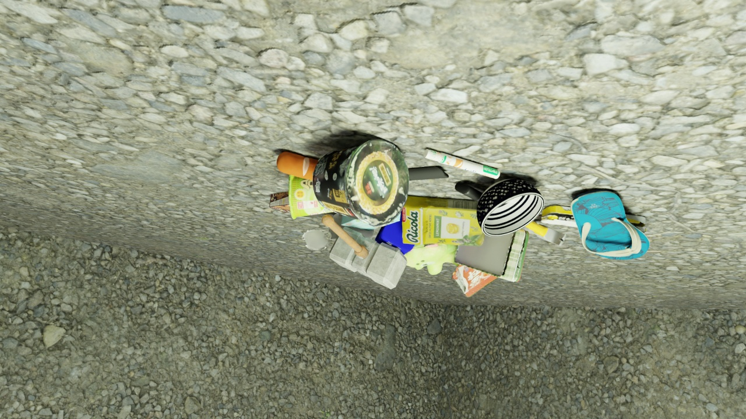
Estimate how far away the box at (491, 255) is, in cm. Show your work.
Edges: (455, 254), (525, 254)
Physical span parallel to the image plane ≈ 15.6 cm
Span in pixels = 525 - 455 = 70 px
Focal length ≈ 530 px
Distance from the camera = focal length × physical span / span in pixels = 530 × 15.6 / 70 = 118.1 cm
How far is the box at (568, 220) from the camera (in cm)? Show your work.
Edges: (540, 214), (645, 222)
Physical span parallel to the image plane ≈ 21.8 cm
Span in pixels = √((645 - 540)² + (222 - 214)²) = 105 px
Distance from the camera = focal length × physical span / span in pixels = 530 × 21.8 / 105 = 110.0 cm
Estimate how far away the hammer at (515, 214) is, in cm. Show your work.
Edges: (456, 183), (563, 241)
Physical span parallel to the image plane ≈ 24.7 cm
Span in pixels = √((563 - 456)² + (241 - 183)²) = 122 px
Distance from the camera = focal length × physical span / span in pixels = 530 × 24.7 / 122 = 107.3 cm
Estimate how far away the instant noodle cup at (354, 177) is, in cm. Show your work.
Edges: (312, 182), (409, 182)
Physical span parallel to the image plane ≈ 15.8 cm
Span in pixels = 409 - 312 = 97 px
Distance from the camera = focal length × physical span / span in pixels = 530 × 15.8 / 97 = 86.3 cm
